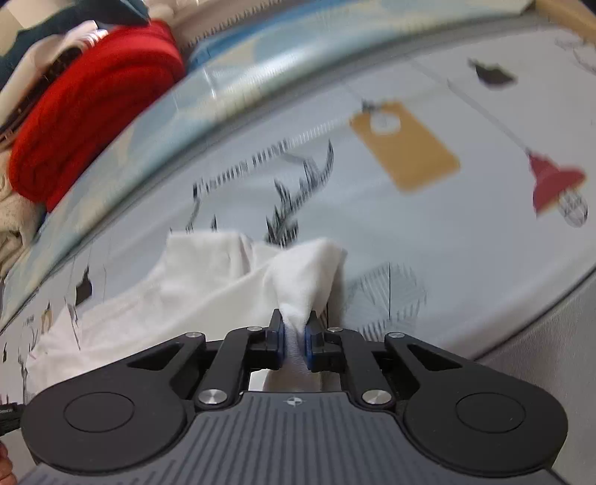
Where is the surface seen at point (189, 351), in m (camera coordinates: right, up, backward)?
(-0.032, -0.031, -0.077)

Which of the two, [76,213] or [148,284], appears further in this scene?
[76,213]

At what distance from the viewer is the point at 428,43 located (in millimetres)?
281

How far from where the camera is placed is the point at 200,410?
5.3cm

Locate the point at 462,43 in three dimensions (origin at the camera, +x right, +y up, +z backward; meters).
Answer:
(0.238, 0.291, -0.259)

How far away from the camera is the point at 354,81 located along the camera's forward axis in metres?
0.290

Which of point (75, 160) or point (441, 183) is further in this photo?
point (75, 160)

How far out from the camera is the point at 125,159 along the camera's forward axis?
17.56 inches

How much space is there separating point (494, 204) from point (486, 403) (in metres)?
0.166

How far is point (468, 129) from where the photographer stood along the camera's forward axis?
7.75 inches

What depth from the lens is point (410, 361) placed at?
0.070 meters

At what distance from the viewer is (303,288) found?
0.140 meters

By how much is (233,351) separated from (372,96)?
0.289 m

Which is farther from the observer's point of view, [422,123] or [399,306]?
[422,123]

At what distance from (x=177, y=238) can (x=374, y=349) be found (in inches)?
8.43

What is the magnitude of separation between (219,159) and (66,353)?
0.337 m

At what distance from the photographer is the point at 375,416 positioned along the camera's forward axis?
50 millimetres

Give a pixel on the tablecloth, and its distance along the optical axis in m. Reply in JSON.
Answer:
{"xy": [428, 231], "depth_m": 0.175}
